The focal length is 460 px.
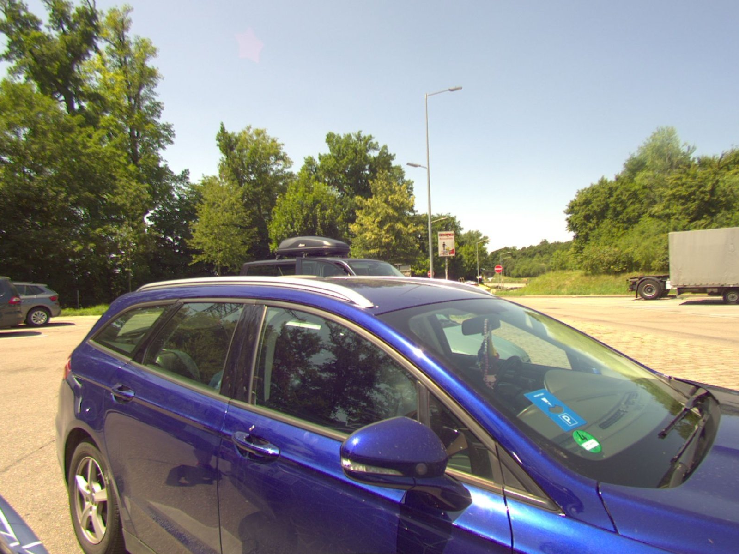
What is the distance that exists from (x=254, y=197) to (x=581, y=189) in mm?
35678

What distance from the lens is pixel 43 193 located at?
25.0 meters

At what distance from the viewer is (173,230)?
1463 inches

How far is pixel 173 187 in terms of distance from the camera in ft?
139

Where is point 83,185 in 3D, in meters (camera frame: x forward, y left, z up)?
(26.72, 16.79, 5.25)

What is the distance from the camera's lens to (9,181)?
2264 cm

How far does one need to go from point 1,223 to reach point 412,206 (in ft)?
69.4

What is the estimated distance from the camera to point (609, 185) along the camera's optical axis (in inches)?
1986

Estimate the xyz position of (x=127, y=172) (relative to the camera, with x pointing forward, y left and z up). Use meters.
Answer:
(30.93, 16.45, 6.88)

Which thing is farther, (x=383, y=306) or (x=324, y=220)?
(x=324, y=220)

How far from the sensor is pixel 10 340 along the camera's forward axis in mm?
12469

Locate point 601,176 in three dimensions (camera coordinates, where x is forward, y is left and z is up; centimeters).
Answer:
(4841, -2413, 1015)

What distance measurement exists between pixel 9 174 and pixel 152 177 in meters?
13.7

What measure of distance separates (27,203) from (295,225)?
1624 cm

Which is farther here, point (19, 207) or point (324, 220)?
point (324, 220)

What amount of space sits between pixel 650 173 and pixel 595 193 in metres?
5.18

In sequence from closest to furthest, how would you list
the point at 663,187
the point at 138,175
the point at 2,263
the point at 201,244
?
1. the point at 2,263
2. the point at 138,175
3. the point at 201,244
4. the point at 663,187

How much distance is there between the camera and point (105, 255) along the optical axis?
3053 centimetres

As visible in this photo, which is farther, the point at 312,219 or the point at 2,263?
the point at 312,219

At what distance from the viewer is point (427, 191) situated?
89.4 feet

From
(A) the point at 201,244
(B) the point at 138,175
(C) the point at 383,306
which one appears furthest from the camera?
(A) the point at 201,244

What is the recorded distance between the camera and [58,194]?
2456cm

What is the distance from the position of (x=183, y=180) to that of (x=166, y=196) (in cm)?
329
